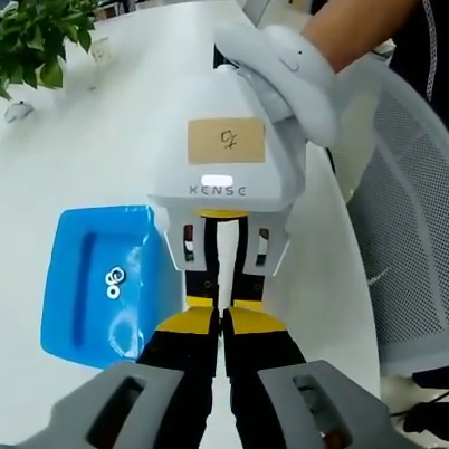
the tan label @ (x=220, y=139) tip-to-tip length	2.5 centimetres
